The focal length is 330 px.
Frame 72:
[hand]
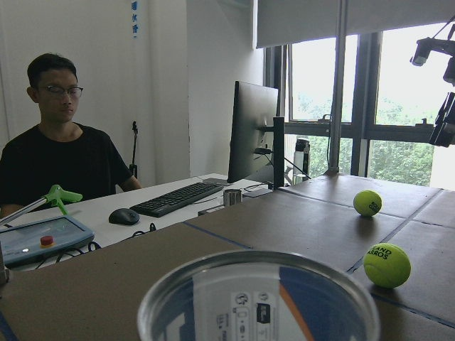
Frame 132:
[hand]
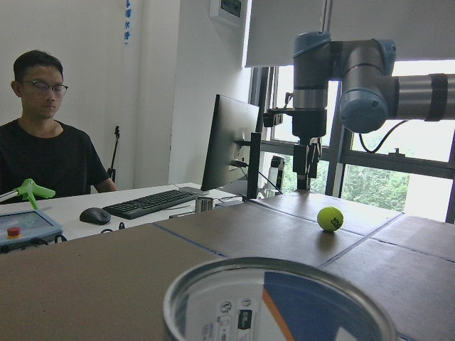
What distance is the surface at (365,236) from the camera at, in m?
0.88 m.
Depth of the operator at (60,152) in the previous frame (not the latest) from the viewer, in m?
1.38 m.
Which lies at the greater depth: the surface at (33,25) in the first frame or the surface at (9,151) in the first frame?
The surface at (33,25) in the first frame.
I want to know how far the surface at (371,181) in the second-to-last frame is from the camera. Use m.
1.24 m.
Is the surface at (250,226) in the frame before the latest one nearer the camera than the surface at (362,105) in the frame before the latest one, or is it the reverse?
The surface at (250,226) in the frame before the latest one.
